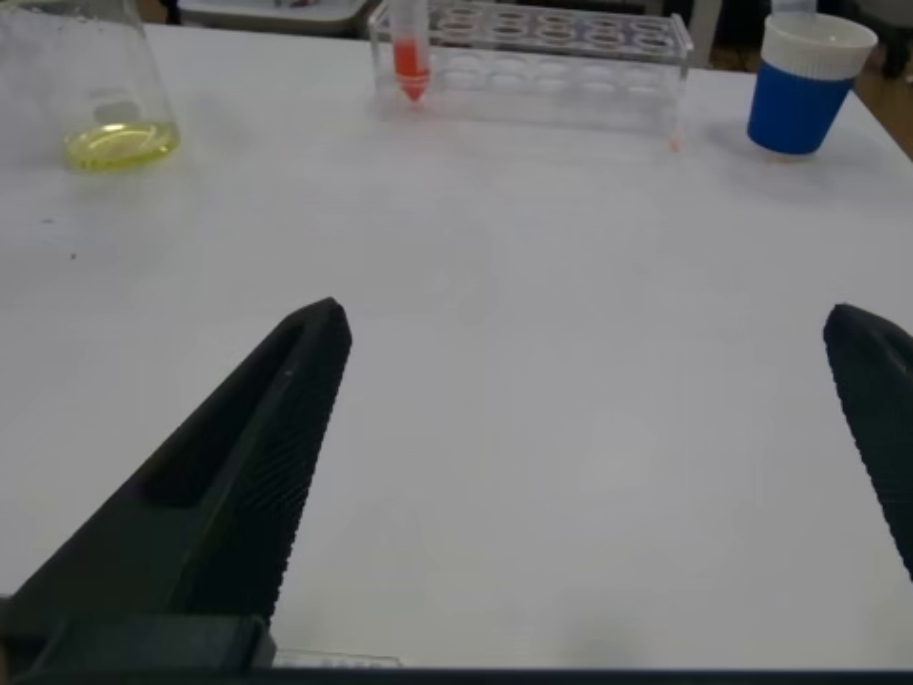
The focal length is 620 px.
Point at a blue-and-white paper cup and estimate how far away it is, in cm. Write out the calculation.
Position in the image: (818, 46)
Opposite edges: (757, 75), (847, 91)
Size in pixels = sqrt((847 - 757)^2 + (91 - 75)^2) = 91 px
True size ≈ 6.4 cm
Distance from the camera = focal length * true size / size in pixels = 620 * 6.4 / 91 = 43.6 cm
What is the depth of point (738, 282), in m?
0.37
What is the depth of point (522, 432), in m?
0.28
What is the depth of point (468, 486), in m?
0.26
